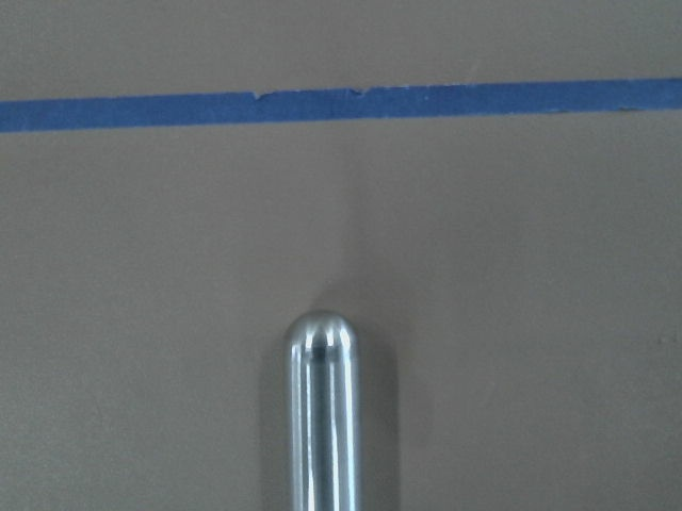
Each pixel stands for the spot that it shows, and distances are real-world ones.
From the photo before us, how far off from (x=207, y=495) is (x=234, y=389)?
42 millimetres

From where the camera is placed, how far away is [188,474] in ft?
0.58

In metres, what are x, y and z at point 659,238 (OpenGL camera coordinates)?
(0.107, 0.007, -0.166)

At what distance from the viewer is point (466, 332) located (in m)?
0.17

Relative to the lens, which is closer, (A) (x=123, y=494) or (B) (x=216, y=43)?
(B) (x=216, y=43)

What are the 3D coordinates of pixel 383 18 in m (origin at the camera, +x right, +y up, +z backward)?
(0.013, 0.075, -0.156)

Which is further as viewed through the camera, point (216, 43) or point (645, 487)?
point (645, 487)

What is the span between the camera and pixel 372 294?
16.7 cm

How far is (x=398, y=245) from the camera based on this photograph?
165 millimetres

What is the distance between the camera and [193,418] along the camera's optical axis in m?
0.17

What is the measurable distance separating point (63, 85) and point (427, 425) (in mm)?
165

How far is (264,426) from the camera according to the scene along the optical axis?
17.4cm

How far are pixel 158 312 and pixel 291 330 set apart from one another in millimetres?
46

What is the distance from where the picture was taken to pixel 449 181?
0.533ft

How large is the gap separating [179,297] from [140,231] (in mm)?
25

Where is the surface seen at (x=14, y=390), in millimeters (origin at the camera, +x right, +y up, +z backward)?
(-114, -46, -172)

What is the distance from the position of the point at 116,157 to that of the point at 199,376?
3.08 inches

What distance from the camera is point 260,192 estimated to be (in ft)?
0.53

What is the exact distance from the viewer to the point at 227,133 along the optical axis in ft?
0.53
